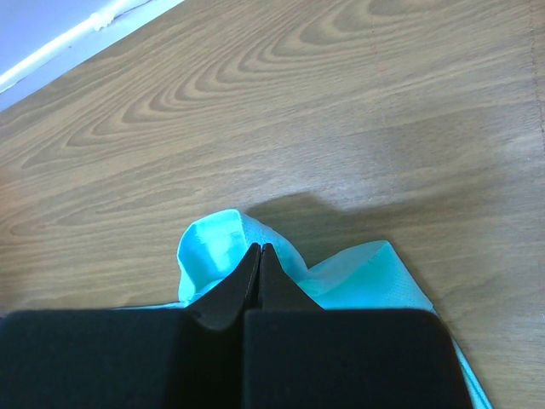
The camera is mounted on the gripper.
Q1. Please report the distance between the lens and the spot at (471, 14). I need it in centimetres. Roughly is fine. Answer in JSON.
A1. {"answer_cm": 16}

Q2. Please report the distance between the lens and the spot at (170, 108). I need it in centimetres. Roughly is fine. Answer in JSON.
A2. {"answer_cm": 26}

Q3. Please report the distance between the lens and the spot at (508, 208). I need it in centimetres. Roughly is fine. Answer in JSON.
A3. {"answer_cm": 16}

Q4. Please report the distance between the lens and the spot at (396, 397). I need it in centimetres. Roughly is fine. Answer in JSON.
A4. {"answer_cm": 3}

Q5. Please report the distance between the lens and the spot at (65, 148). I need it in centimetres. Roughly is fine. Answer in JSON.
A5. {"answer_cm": 34}

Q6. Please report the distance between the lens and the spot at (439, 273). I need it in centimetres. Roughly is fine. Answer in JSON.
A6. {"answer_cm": 18}

